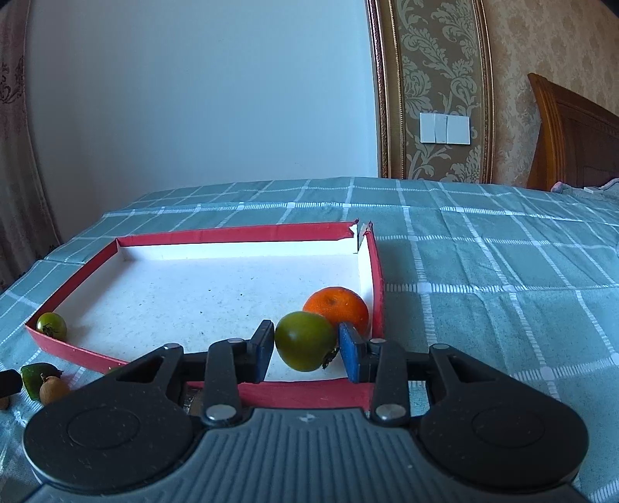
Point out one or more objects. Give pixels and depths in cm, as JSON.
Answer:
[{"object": "green tomato", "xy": [305, 340], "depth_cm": 13.4}]

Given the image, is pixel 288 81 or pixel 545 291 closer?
pixel 545 291

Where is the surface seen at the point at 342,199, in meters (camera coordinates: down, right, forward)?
(-0.098, 0.059, 0.472)

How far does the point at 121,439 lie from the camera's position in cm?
4.0

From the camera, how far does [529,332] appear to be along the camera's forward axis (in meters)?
0.176

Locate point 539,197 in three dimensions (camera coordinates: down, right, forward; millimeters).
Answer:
(-126, 484, 447)

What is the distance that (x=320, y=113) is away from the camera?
2.462ft

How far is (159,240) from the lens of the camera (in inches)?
12.77

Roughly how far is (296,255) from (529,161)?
1054mm

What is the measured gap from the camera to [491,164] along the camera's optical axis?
2.509 feet

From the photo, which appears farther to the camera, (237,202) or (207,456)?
(237,202)

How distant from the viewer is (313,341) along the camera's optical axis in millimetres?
135

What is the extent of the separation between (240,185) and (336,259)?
0.407m

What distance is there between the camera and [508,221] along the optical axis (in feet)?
1.158

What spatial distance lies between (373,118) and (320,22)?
331 mm

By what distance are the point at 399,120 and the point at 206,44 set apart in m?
0.602

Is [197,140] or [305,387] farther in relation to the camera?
[197,140]

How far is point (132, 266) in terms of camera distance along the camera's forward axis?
32.1 cm
